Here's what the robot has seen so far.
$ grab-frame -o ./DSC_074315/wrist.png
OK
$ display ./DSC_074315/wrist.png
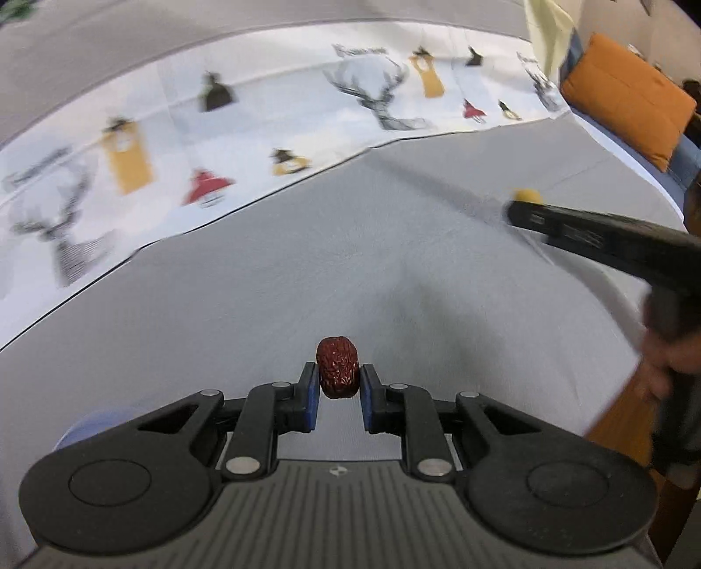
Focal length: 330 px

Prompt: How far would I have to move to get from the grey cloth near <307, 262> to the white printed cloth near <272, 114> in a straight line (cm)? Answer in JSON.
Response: {"result_cm": 28.6}

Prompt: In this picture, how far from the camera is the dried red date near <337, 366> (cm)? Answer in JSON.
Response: {"result_cm": 13.7}

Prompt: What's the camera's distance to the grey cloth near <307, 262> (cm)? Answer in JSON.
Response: {"result_cm": 35.4}

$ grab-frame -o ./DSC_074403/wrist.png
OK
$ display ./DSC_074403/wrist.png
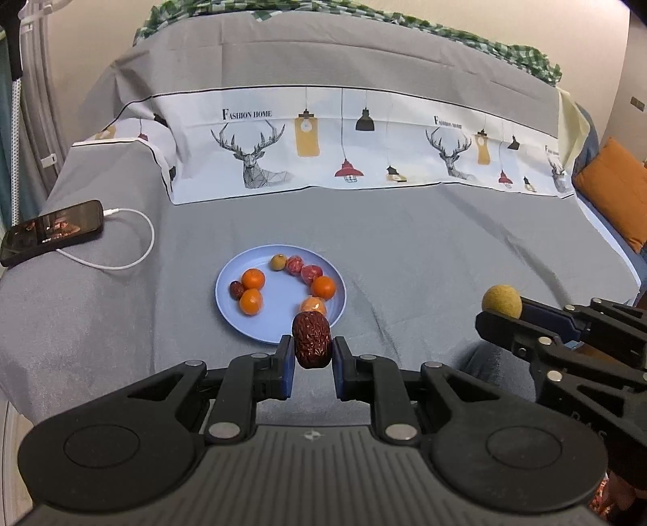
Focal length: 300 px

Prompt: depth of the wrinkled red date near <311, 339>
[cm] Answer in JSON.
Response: {"result_cm": 13.7}

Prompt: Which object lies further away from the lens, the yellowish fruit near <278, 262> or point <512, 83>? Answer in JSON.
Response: {"result": "point <512, 83>"}

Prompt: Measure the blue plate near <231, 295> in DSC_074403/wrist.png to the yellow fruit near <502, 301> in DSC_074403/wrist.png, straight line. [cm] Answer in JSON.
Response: {"result_cm": 37.3}

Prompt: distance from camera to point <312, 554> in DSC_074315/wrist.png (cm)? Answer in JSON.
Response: {"result_cm": 3.8}

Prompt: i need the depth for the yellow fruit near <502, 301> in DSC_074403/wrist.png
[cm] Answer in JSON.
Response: {"result_cm": 15.0}

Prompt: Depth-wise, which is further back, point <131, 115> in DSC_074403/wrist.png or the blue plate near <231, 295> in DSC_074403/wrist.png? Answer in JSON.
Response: {"result": "point <131, 115> in DSC_074403/wrist.png"}

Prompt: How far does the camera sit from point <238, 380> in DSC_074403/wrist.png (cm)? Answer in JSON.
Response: {"result_cm": 8.4}

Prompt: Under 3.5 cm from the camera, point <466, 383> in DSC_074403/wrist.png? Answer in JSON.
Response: {"result": false}

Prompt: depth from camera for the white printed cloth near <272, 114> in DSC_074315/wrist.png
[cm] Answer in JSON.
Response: {"result_cm": 46.1}

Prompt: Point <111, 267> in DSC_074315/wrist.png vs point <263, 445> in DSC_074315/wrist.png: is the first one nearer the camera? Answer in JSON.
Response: {"result": false}

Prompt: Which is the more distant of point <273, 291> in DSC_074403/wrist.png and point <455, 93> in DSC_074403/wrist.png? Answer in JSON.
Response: {"result": "point <455, 93> in DSC_074403/wrist.png"}

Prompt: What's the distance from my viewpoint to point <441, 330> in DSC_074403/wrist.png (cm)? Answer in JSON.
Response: {"result_cm": 43.7}

